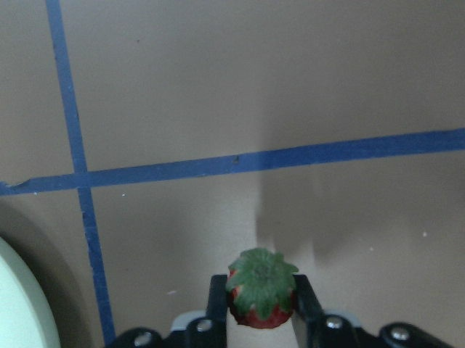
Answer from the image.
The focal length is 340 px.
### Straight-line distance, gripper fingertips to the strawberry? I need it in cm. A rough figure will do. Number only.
3

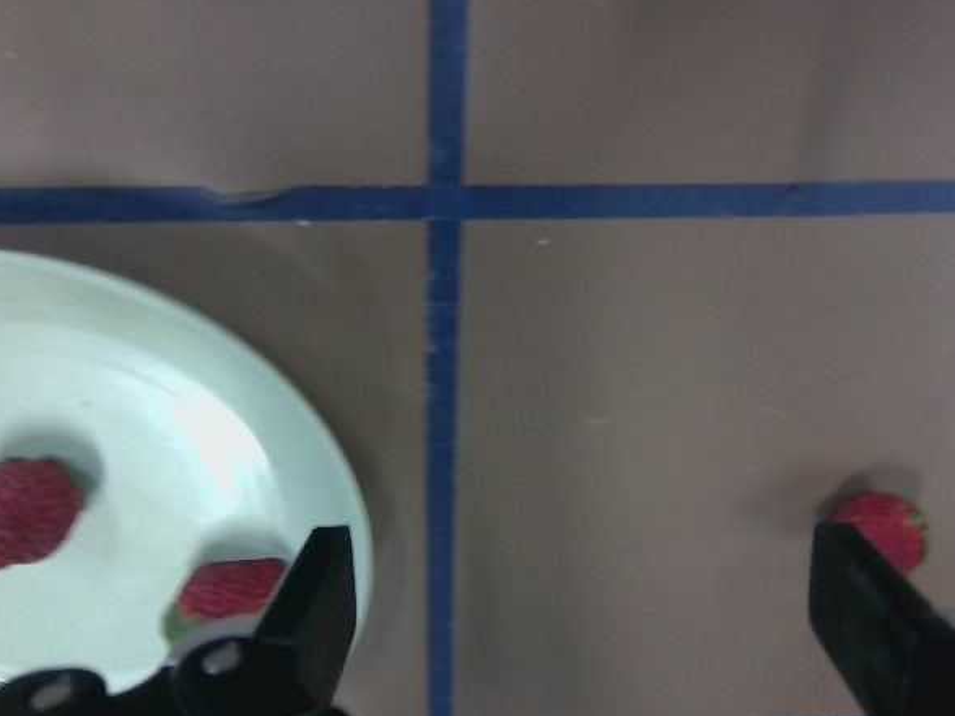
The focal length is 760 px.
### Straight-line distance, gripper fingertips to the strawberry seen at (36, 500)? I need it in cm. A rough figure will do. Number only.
16

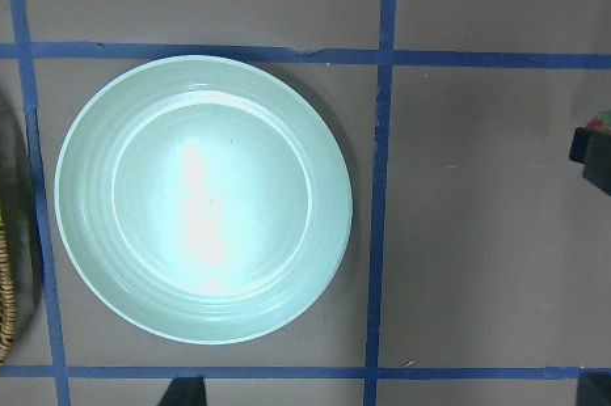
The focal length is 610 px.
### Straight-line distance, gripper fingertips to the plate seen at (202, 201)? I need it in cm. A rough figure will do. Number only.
30

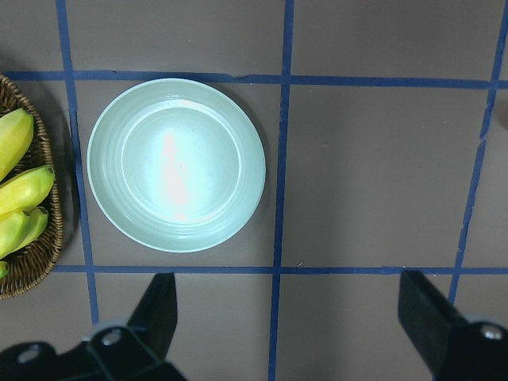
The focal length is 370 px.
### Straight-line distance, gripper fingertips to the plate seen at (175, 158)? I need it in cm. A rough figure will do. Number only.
30

